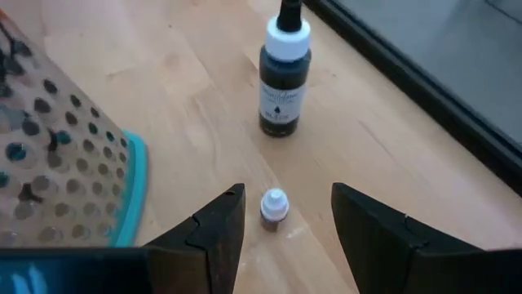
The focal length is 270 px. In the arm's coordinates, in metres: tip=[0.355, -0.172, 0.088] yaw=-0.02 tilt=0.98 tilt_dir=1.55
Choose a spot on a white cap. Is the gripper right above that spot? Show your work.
White cap: at (274, 201)
Where the gripper would land: (277, 250)
Gap right in the picture ~ -0.004 m
Gap up in the picture ~ 0.016 m
Picture right, in the arm's axes = (cos(yaw), sin(yaw)) = (cos(-0.02), sin(-0.02)) = (1.000, -0.020)
Picture up, in the arm's axes = (-sin(yaw), cos(yaw)) = (0.020, 1.000)
Move = gap right * picture right + gap up * picture up = -0.004 * (1.000, -0.020) + 0.016 * (0.020, 1.000) = (-0.004, 0.016) m
Goal = tip + move = (0.355, -0.172) + (-0.004, 0.016) = (0.351, -0.156) m
Length of the move = sqrt((-0.004)**2 + 0.016**2) = 0.016 m
Lined up (within 0.02 m)? 0.016 < 0.02, so yes
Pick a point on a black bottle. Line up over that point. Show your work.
Black bottle: at (285, 55)
Where the gripper would land: (277, 250)
Gap right in the picture ~ 0.002 m
Gap up in the picture ~ 0.090 m
Picture right, in the arm's axes = (cos(yaw), sin(yaw)) = (cos(-0.02), sin(-0.02)) = (1.000, -0.020)
Picture up, in the arm's axes = (-sin(yaw), cos(yaw)) = (0.020, 1.000)
Move = gap right * picture right + gap up * picture up = 0.002 * (1.000, -0.020) + 0.090 * (0.020, 1.000) = (0.004, 0.090) m
Goal = tip + move = (0.355, -0.172) + (0.004, 0.090) = (0.359, -0.082) m
Length of the move = sqrt(0.004**2 + 0.090**2) = 0.090 m
Lined up already (within 0.02 m)? 0.090 >= 0.02, so no
